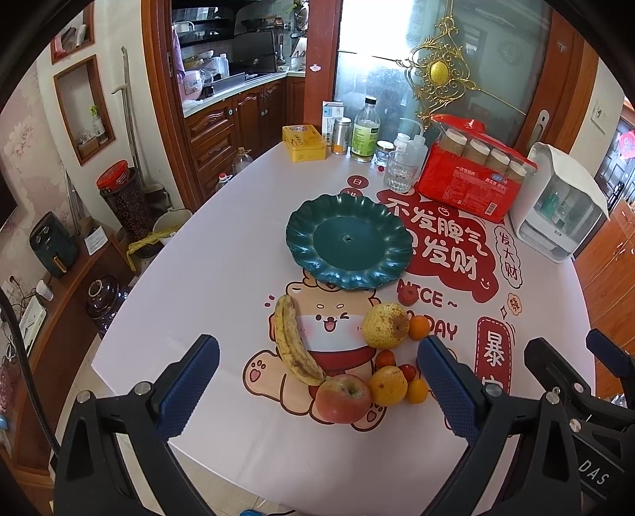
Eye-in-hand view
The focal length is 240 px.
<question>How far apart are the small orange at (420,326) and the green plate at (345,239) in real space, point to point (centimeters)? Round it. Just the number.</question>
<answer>22</answer>
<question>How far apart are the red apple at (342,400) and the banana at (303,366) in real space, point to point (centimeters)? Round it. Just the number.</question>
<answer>7</answer>
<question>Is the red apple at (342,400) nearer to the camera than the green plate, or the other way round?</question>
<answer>red apple</answer>
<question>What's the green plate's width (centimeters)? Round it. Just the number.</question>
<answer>24</answer>
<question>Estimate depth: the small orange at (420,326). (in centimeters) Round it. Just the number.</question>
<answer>34</answer>
